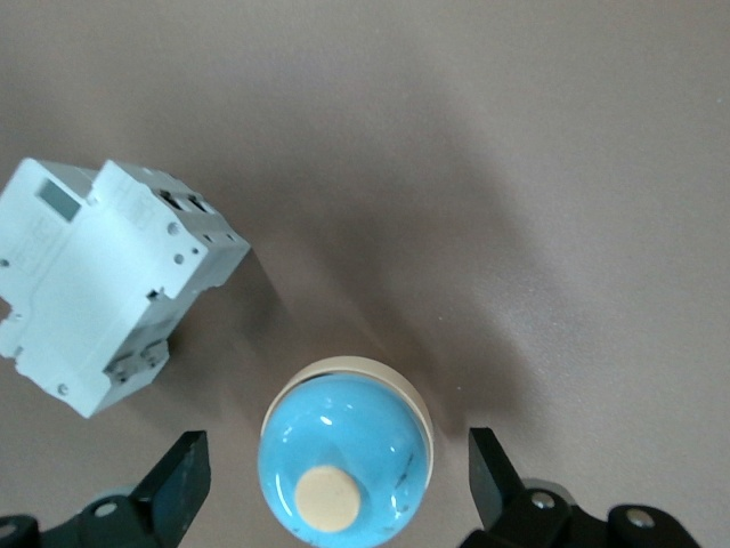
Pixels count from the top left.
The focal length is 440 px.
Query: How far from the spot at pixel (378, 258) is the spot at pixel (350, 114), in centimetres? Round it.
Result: Approximately 5 cm.
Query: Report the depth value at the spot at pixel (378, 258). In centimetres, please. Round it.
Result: I'd say 16 cm.
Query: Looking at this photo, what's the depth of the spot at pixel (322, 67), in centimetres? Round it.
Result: The spot at pixel (322, 67) sits about 16 cm away.
